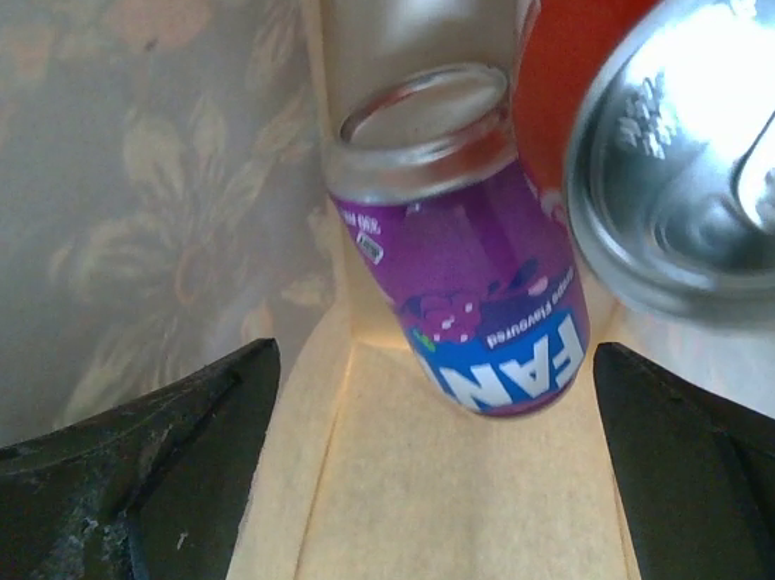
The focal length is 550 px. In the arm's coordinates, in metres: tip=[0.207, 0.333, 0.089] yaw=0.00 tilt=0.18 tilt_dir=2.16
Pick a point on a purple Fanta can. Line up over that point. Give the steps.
Purple Fanta can: pixel (472, 290)
Where the gripper would land: (441, 318)
Gap right in the picture ~ 0.008 m
Gap up in the picture ~ 0.012 m
Picture right, in the arm's axes = (cos(yaw), sin(yaw)) = (cos(0.00), sin(0.00)) = (1.000, 0.000)
Picture up, in the arm's axes = (-sin(yaw), cos(yaw)) = (0.000, 1.000)
Move = gap right * picture right + gap up * picture up = 0.008 * (1.000, 0.000) + 0.012 * (0.000, 1.000) = (0.008, 0.012) m
New position = tip + move = (0.207, 0.333) + (0.008, 0.012) = (0.215, 0.345) m
Length of the move = sqrt(0.008**2 + 0.012**2) = 0.014 m
Lined up before the move (within 0.02 m)? 0.014 < 0.02, so yes
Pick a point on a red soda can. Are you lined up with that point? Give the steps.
Red soda can: pixel (705, 128)
Where the gripper would land: (441, 318)
Gap right in the picture ~ 0.033 m
Gap up in the picture ~ 0.088 m
Picture right, in the arm's axes = (cos(yaw), sin(yaw)) = (cos(0.00), sin(0.00)) = (1.000, 0.000)
Picture up, in the arm's axes = (-sin(yaw), cos(yaw)) = (0.000, 1.000)
Move = gap right * picture right + gap up * picture up = 0.033 * (1.000, 0.000) + 0.088 * (0.000, 1.000) = (0.033, 0.088) m
New position = tip + move = (0.207, 0.333) + (0.033, 0.088) = (0.240, 0.421) m
Length of the move = sqrt(0.033**2 + 0.088**2) = 0.094 m
Lined up (within 0.02 m)? 0.094 >= 0.02, so no
